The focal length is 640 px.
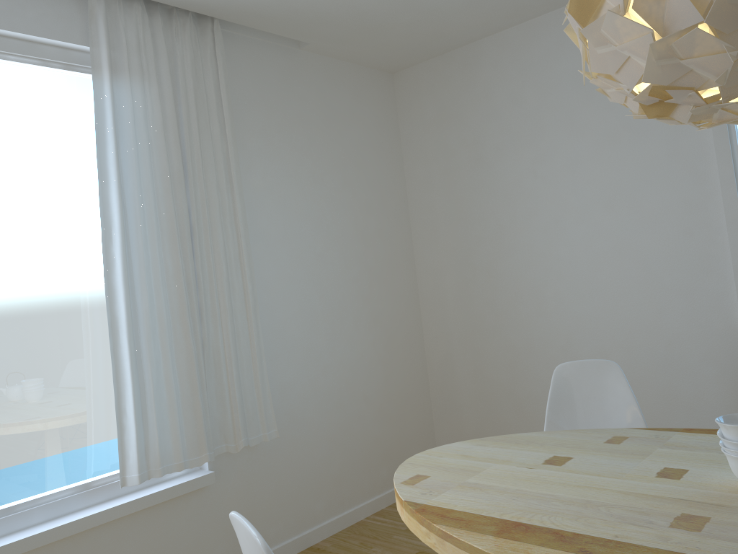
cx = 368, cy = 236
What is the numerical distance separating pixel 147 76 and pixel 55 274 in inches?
37.7

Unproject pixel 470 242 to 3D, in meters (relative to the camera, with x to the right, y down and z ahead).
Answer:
(0.63, 0.03, 3.95)

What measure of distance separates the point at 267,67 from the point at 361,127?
2.52 ft

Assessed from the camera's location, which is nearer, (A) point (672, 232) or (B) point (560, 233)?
(A) point (672, 232)

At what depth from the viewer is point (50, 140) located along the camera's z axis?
2.68 meters

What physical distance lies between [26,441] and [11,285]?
61 centimetres

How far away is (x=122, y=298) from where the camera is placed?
266 centimetres

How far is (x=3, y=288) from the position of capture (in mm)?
2477

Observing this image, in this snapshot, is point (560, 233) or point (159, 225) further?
point (560, 233)

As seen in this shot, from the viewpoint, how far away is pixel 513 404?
378 centimetres

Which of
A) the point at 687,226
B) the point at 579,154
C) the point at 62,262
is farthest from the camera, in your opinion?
the point at 579,154

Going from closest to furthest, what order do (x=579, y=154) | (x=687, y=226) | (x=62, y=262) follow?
(x=62, y=262) → (x=687, y=226) → (x=579, y=154)

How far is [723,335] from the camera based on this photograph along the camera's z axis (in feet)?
9.92

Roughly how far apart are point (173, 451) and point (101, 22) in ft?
6.10

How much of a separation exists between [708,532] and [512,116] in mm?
2756

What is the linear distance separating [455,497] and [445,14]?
8.45ft

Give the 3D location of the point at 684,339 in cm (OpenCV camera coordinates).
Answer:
(155, 51, 314)

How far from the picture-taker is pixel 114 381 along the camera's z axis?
2.62m

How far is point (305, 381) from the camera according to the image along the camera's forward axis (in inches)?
135

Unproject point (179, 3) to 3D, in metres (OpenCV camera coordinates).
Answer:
(-0.88, -1.09, 2.98)

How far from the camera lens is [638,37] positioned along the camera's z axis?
134 centimetres

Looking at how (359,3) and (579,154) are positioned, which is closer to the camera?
(359,3)

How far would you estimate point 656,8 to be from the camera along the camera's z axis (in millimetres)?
1299
